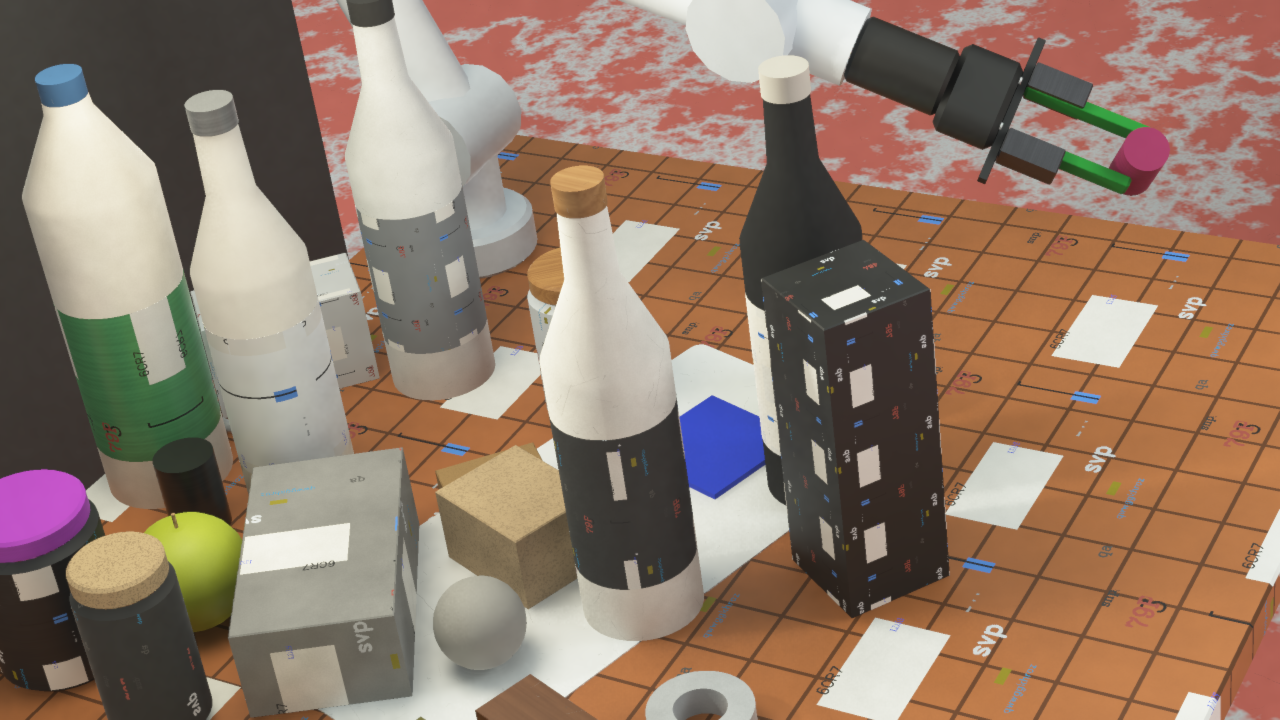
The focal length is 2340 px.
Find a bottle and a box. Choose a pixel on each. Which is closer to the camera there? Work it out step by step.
Bottle: at (414, 222), depth ~ 161.1 cm
Box: at (858, 425), depth ~ 135.7 cm
Depths: 135.7 < 161.1
Closer: box
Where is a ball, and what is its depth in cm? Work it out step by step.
Position in the image: (479, 622)
Edges: (446, 655), (512, 589)
Size in pixels = sqrt((512 - 446)**2 + (655 - 589)**2) = 93 px
Physical size ~ 5.5 cm
Distance = focal length * physical size / size in pixels = 2340 * 5.5 / 93 = 138.4 cm
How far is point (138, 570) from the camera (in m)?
1.348
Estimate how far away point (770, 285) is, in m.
1.361
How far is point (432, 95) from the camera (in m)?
1.770
